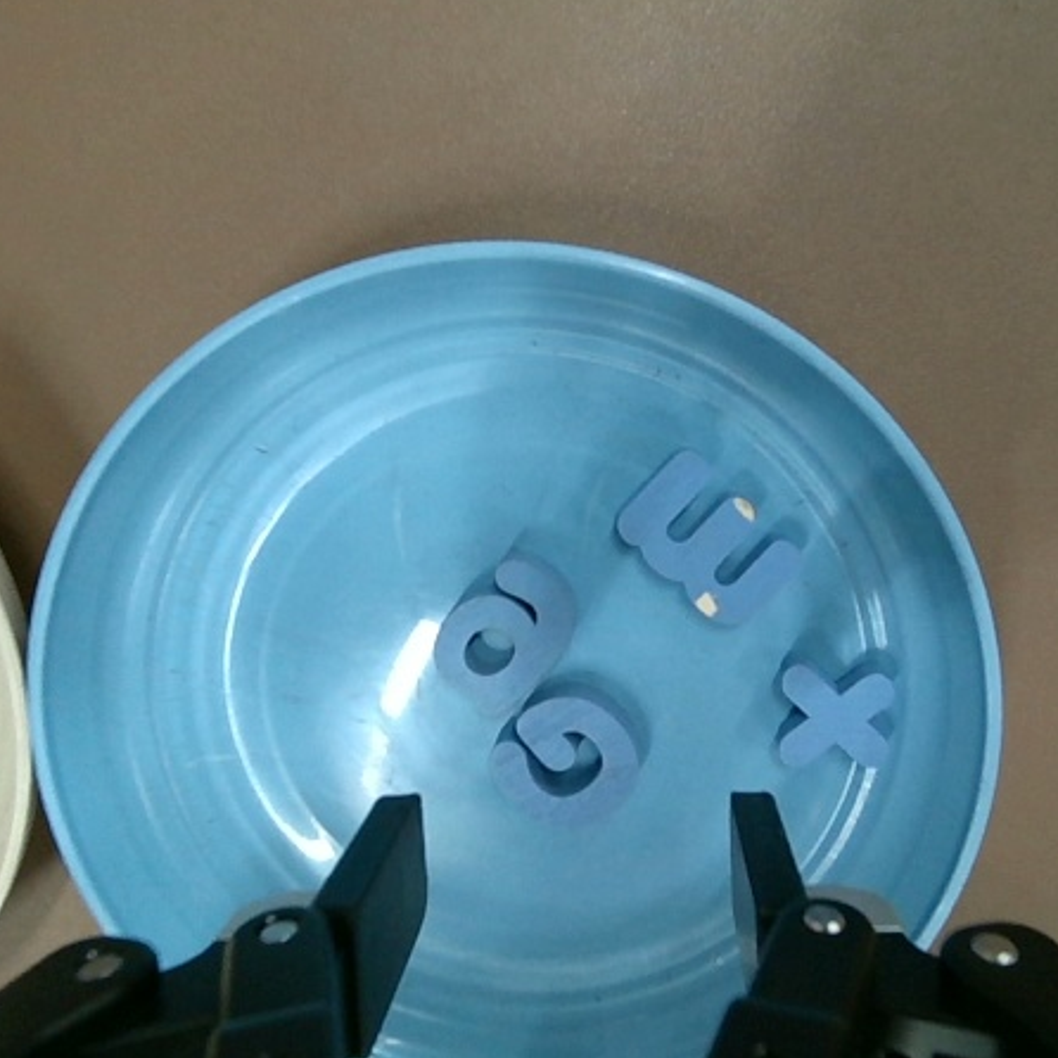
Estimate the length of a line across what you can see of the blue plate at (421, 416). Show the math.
True size ≈ 19.2 cm
Opposite edges: (32, 653), (995, 653)
Size in pixels = 995 - 32 = 963 px
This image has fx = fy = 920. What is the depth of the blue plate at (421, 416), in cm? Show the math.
Distance = focal length × true size / size in pixels = 920 × 19.2 / 963 = 18.3 cm
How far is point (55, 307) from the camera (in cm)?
19.7
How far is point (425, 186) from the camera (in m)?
0.192
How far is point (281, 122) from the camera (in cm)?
19.0
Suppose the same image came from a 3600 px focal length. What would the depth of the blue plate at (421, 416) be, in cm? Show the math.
Distance = focal length × true size / size in pixels = 3600 × 19.2 / 963 = 71.8 cm
